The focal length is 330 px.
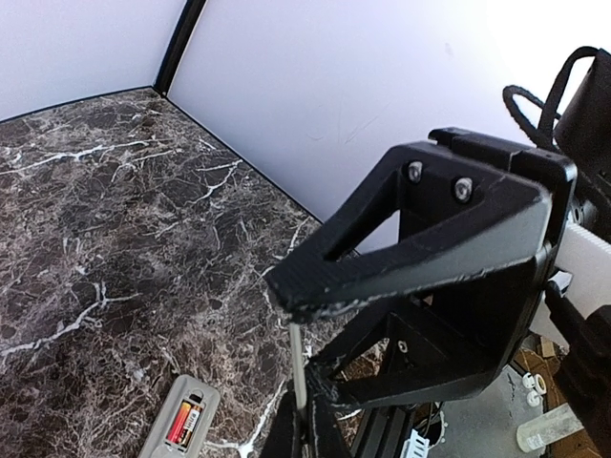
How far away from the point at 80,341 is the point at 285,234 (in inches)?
14.15

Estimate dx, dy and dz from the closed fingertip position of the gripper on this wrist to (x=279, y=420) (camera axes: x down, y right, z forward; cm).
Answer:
(-0.6, -0.7, -1.9)

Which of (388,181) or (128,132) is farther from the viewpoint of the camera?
(128,132)

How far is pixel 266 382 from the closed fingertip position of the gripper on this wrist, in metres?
0.29

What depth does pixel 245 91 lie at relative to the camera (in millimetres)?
645

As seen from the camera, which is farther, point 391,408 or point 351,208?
point 391,408

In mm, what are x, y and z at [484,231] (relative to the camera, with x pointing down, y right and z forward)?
(0, 48, 74)

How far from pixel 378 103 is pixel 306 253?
1.761 feet

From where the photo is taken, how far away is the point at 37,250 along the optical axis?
0.29 m

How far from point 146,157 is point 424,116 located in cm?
48.1

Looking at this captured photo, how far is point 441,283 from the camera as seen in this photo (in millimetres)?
78

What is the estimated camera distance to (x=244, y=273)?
445mm

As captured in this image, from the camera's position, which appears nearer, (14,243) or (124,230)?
(14,243)

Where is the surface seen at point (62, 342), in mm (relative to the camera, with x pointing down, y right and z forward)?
(111, -234, 255)

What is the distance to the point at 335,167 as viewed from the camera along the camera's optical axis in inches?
25.15

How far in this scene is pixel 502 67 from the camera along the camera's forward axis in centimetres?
42.6

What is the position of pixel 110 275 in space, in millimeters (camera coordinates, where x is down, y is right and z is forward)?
(52, -217, 334)

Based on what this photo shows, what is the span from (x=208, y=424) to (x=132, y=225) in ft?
0.87

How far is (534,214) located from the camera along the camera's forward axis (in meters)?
0.07

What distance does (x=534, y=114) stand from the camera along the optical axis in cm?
42.0

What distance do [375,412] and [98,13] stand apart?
2.576 ft

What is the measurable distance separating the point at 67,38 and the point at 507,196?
0.65m

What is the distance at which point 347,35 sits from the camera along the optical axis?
0.52 meters

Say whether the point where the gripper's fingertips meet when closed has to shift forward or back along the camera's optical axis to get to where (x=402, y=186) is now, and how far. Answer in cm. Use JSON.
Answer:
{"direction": "forward", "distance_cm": 1.9}

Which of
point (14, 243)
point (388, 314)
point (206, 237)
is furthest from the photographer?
point (206, 237)

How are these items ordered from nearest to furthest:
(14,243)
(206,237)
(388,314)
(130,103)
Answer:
(388,314), (14,243), (206,237), (130,103)

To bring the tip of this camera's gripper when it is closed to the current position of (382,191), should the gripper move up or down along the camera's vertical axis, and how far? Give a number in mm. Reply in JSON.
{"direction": "up", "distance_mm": 67}
